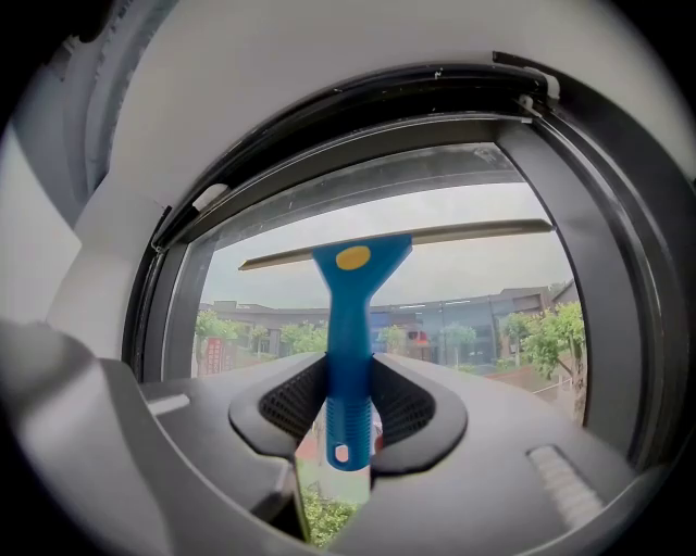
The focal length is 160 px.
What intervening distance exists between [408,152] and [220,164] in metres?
0.238

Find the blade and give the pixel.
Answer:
[457, 232]

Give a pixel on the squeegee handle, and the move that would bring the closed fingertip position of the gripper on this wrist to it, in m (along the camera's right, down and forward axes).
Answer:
(347,369), offset (0.004, 0.006, -0.013)

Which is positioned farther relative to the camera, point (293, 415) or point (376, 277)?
point (376, 277)

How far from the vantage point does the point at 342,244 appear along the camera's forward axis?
0.408ft

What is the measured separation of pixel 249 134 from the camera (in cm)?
12.6

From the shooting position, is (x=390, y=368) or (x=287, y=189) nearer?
(x=390, y=368)

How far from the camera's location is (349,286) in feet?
0.357

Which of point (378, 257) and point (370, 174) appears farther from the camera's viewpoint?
point (370, 174)

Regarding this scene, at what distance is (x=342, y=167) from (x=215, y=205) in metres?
0.187

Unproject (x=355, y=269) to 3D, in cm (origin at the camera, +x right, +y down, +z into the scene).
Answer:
(0.2, -0.3, 11.3)

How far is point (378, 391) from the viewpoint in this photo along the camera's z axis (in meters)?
0.085

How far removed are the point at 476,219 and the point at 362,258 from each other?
121 millimetres

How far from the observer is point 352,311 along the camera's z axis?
10.3 cm

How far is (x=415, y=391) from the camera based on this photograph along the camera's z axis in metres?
0.062

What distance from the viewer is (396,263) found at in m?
0.114

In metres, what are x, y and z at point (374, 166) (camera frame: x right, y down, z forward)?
(0.031, -0.143, 0.193)

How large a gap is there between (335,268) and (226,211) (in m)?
0.317

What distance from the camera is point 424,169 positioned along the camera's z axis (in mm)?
168
